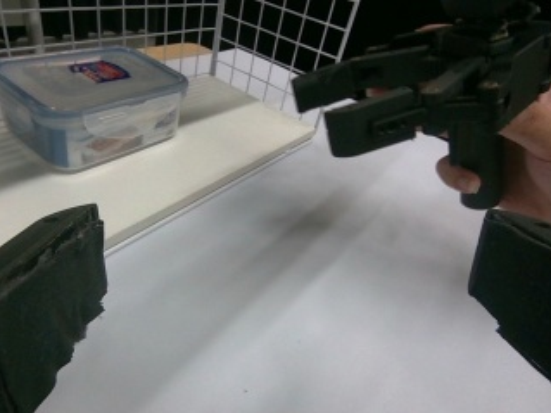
- The container at x=90, y=101 gets reached by a sideways scan starting at the image centre if the scan goes which way, right or left?
- Left.
- To slip past the blue-rimmed lid without contact, should the gripper travel along the left or right part of the frame?
- Right.
